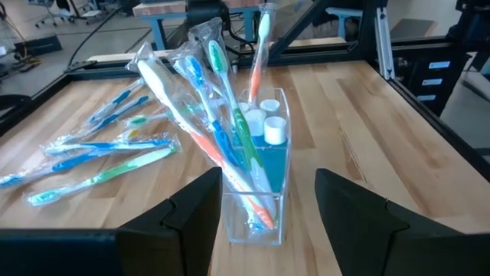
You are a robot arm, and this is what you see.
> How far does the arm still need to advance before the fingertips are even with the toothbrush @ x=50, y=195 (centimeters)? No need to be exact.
approximately 17 centimeters
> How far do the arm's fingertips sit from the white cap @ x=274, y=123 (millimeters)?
approximately 142 millimeters
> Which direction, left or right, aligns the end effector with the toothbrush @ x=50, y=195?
left
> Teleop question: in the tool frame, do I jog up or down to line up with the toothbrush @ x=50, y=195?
down
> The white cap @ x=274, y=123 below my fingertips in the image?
no
